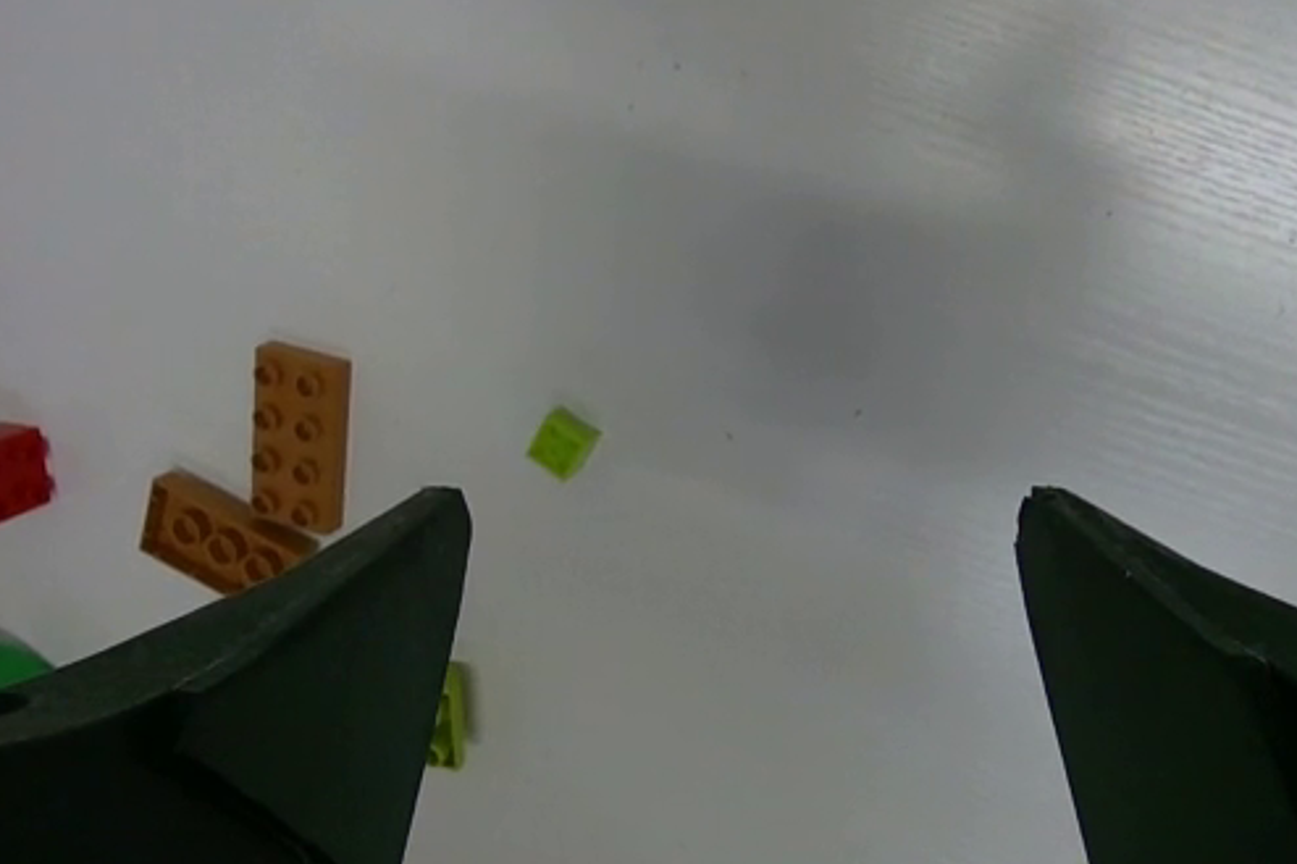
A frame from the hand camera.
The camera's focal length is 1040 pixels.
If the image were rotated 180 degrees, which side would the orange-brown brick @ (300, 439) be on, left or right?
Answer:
right
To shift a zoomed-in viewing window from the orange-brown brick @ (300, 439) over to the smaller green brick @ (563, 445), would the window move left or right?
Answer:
right
